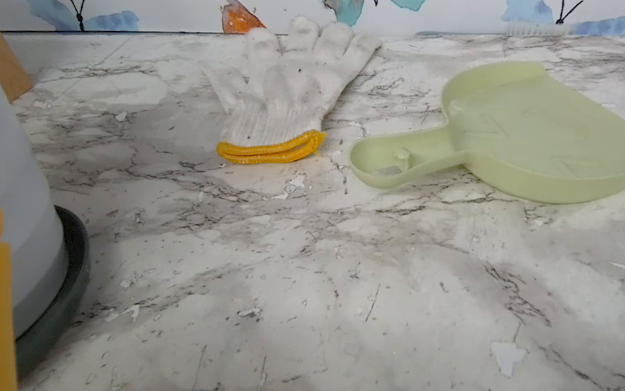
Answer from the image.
(1) Which is nearer in depth, pixel 418,353 or pixel 146,324?
Solution: Pixel 418,353.
(2) How far apart, point to point, are pixel 20,240 and pixel 45,36?
Solution: ~0.397 m.
(3) Pick the nearer of pixel 449,110 and pixel 45,36.
Solution: Pixel 449,110.
(4) Pick the nearer of pixel 615,118 and pixel 413,368.
Solution: Pixel 413,368.
(5) What distance separates pixel 20,240 from the camera?
Solution: ~0.227 m.
(6) What is the distance between pixel 146,324 and pixel 449,110, measured point to point?
Solution: ~0.224 m.
(7) Pixel 615,118 from pixel 413,368, distance?
Solution: ~0.223 m.
